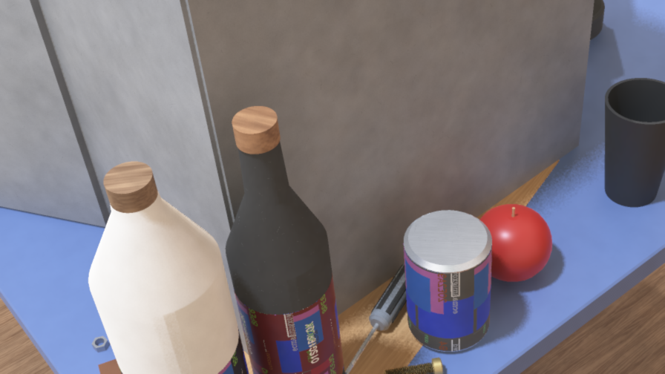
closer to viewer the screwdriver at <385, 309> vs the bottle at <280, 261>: the bottle
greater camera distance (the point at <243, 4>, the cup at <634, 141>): the cup at <634, 141>
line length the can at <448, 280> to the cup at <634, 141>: 0.25m
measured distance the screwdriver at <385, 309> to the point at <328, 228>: 0.10m
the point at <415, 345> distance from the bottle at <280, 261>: 0.23m
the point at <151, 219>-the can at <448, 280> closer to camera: the point at <151, 219>
